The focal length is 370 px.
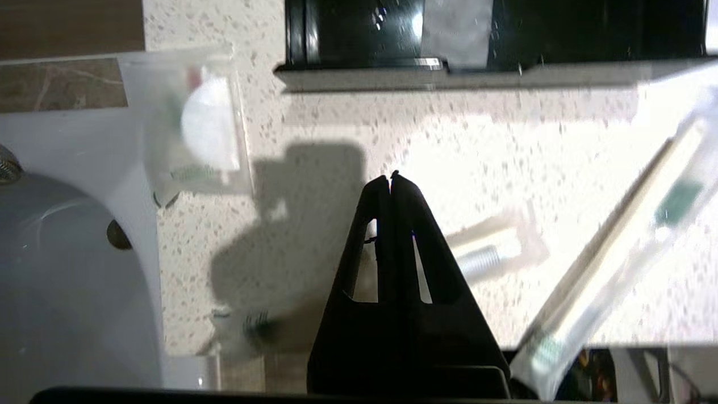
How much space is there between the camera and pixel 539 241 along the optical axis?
234 mm

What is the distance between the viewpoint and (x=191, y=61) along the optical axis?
23.9 centimetres

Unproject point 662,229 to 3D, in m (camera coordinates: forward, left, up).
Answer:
(0.230, -0.190, -0.017)

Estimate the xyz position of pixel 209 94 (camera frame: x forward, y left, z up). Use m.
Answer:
(0.238, 0.095, 0.069)

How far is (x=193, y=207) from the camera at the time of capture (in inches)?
9.78

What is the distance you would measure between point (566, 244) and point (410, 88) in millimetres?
139

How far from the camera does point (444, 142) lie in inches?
9.27

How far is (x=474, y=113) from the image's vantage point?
9.27 inches

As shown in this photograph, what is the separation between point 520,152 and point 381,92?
9.6 cm

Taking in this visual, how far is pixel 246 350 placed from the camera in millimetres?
246

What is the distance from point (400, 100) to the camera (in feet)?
0.774

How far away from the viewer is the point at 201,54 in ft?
0.786

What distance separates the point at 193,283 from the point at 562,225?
0.800ft

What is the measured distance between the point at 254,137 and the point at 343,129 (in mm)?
58

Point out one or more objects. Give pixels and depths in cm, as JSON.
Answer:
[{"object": "table", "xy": [314, 128], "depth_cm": 23.9}]
